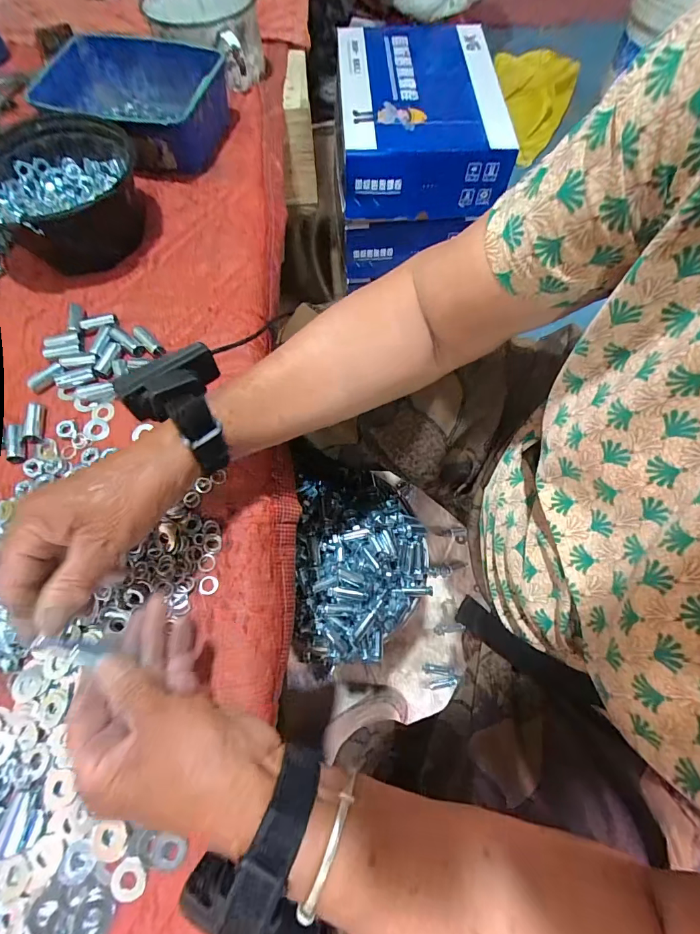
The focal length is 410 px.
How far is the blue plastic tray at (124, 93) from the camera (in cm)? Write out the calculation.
Opposite edges: (27, 89), (230, 126)
True size ≈ 25.1 cm
Apparent size = √((230 - 27)² + (126 - 89)²) = 206 px
Depth = focal length · true size / apparent size = 410 · 25.1 / 206 = 50.0 cm
